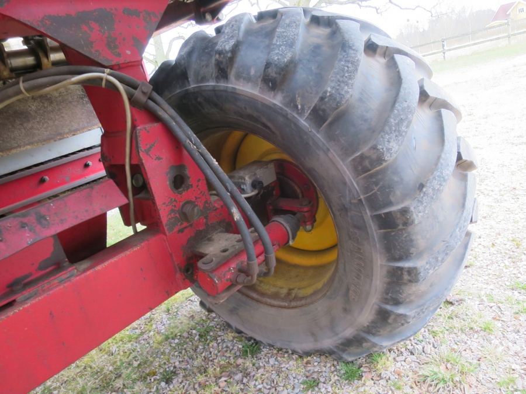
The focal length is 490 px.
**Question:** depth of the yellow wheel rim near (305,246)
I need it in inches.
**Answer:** Maybe 69 in.

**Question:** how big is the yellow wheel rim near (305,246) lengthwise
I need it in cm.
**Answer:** 62 cm or so.

